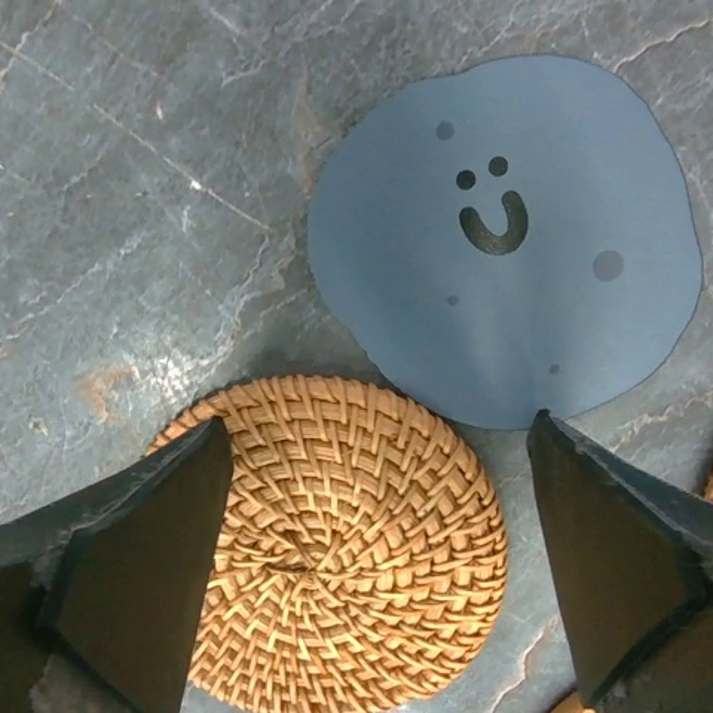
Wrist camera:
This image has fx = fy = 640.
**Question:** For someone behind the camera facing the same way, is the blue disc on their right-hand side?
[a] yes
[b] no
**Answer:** a

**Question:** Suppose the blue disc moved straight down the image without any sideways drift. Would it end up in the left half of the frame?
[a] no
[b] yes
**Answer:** a

